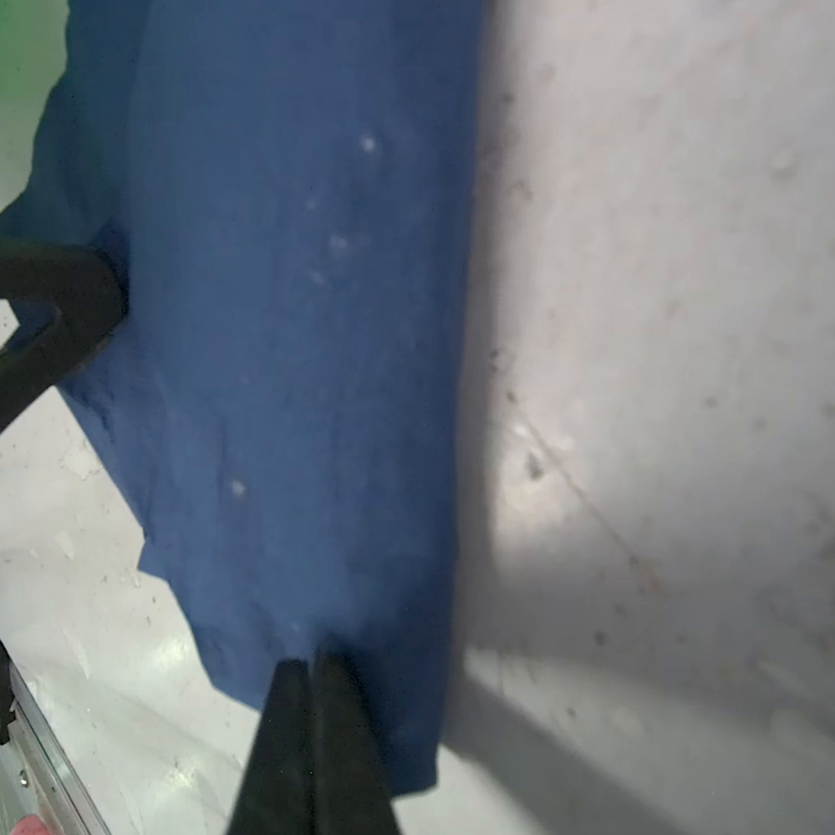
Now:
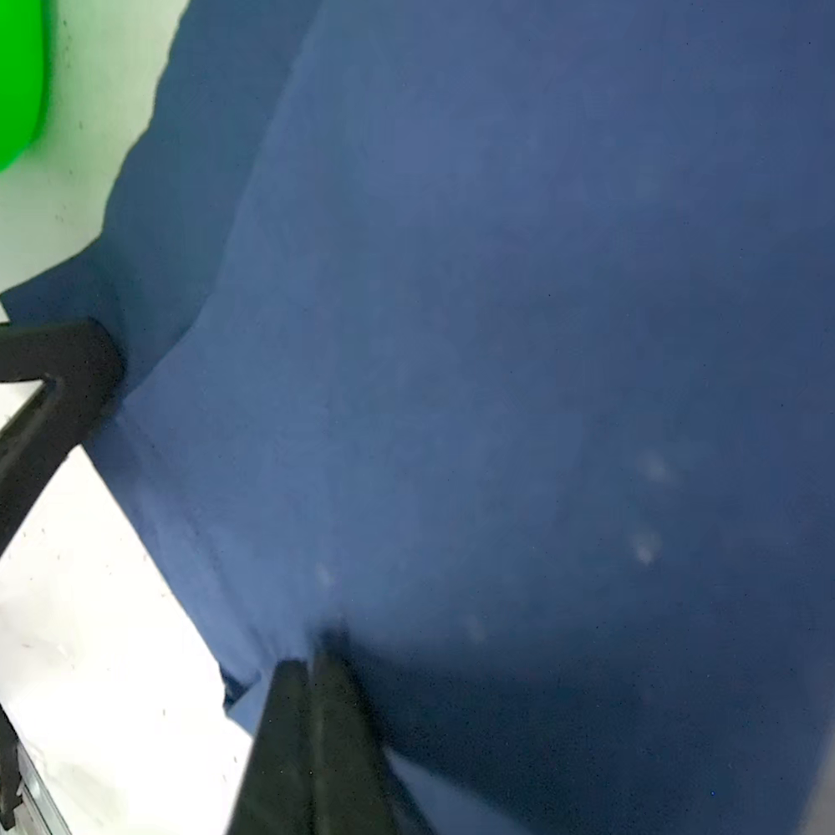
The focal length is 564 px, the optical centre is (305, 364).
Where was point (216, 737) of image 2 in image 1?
[139, 586]
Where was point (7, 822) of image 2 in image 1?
[2, 737]
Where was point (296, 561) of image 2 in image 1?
[161, 392]
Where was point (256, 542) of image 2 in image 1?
[139, 387]
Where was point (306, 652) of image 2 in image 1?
on the gripper
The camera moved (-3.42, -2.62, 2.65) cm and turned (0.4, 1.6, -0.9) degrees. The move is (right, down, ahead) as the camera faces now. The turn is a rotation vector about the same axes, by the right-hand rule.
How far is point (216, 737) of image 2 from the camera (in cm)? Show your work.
Same point in image 1: (139, 586)
Lens distortion: small, but non-square pixels can throw off triangulation
Estimated depth: about 14.6 cm
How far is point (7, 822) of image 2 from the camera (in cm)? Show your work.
Same point in image 1: (2, 737)
Lens distortion: small, but non-square pixels can throw off triangulation
Estimated depth: about 32.5 cm
